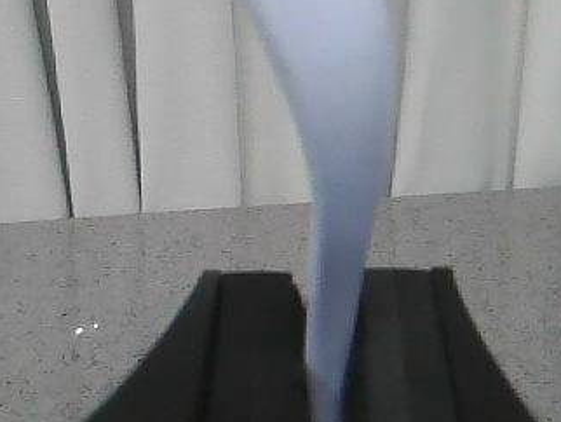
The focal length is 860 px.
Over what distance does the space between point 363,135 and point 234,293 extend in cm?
3.3

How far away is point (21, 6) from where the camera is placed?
698 millimetres

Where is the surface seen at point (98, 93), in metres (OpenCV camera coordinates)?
(-0.155, -0.101, 0.739)

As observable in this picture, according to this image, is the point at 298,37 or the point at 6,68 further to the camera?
the point at 6,68

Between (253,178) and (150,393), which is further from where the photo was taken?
(253,178)

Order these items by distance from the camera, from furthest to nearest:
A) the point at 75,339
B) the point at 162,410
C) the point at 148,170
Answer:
the point at 148,170
the point at 75,339
the point at 162,410

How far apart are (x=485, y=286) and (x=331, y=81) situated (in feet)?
2.003

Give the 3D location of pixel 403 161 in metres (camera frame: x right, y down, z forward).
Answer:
(0.116, -0.046, 0.809)

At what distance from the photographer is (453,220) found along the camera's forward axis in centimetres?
77.6

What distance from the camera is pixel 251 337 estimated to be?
104 millimetres

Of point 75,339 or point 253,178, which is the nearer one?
point 75,339

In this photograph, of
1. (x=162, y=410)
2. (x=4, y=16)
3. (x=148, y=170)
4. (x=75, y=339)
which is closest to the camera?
(x=162, y=410)

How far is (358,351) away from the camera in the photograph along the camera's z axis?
99 mm

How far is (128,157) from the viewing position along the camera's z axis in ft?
2.529

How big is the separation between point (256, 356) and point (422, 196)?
29.04 inches

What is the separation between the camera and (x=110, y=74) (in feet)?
2.406

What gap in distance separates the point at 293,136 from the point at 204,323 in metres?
0.705

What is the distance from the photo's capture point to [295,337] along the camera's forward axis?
0.340 ft

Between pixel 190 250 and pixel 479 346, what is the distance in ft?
2.108

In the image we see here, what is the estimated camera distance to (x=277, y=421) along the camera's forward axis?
9.0 centimetres

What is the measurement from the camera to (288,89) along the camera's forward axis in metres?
0.087

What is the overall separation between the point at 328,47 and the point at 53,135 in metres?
0.696

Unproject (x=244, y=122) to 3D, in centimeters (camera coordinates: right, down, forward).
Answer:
(-3.3, -8.1, 79.5)
